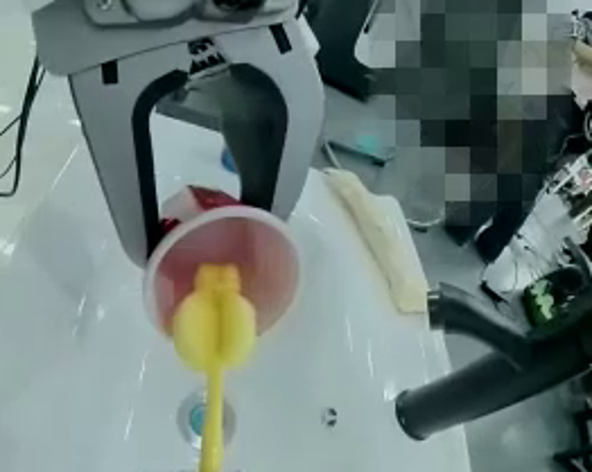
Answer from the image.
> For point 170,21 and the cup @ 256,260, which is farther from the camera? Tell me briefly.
It would be the cup @ 256,260.
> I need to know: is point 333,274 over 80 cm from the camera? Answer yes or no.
No
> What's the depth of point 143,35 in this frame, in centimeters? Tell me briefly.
I'd say 11.6 cm.
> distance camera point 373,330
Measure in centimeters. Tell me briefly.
32.8 cm from the camera.
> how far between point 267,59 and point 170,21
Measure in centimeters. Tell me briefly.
Somewhere around 4.5 cm.
